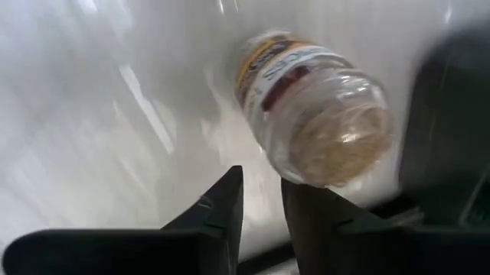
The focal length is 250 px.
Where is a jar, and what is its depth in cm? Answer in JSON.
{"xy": [311, 101], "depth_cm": 7.1}
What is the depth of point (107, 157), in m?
0.125
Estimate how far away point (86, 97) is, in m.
0.106
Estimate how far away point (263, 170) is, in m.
0.157
